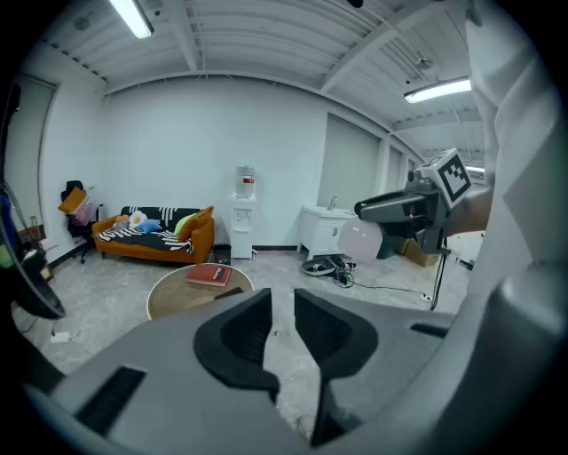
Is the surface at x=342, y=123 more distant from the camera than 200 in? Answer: No.
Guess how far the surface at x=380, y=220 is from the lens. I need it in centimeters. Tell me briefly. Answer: The camera is separated from the surface at x=380, y=220 by 18.1 cm.
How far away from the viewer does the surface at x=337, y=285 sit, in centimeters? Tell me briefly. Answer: Along the camera's viewing axis, the surface at x=337, y=285 is 156.0 cm out.
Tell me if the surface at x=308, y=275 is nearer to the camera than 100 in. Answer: Yes.
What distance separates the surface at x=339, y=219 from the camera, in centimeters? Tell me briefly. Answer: The z-distance from the camera to the surface at x=339, y=219 is 189.2 cm.
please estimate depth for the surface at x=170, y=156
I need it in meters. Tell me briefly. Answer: Measured from the camera, the surface at x=170, y=156 is 1.459 m away.
